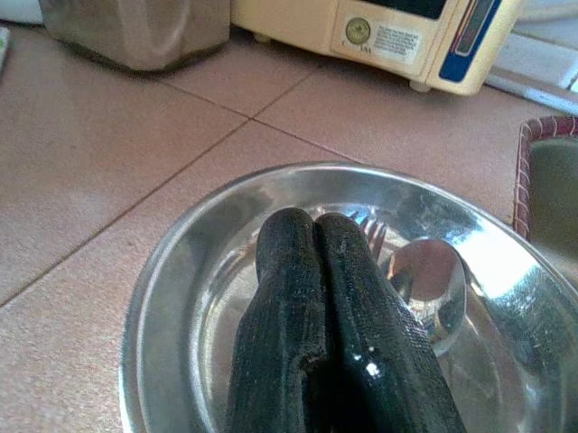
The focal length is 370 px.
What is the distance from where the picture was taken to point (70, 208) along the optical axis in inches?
6.94

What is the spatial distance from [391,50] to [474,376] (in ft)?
0.751

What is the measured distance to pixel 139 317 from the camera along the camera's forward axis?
0.387ft

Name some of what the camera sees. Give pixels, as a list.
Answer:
- metal spoon [433,287]

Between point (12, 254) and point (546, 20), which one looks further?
point (546, 20)

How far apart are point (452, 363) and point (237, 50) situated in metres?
0.294

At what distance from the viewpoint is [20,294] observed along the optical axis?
0.142 m

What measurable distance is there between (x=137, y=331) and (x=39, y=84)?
221 mm

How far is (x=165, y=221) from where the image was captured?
0.178 meters

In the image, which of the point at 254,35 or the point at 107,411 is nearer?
the point at 107,411

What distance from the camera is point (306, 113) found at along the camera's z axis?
267mm

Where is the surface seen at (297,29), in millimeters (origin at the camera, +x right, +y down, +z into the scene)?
(5, -151, 292)

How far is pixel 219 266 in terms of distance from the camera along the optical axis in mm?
151

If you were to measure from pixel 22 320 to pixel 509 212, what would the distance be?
25.5 cm

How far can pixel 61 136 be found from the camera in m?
0.213

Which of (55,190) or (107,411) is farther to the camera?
(55,190)

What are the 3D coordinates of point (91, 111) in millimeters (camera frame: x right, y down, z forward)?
(-129, -68, 234)

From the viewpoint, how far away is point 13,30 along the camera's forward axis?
291 mm
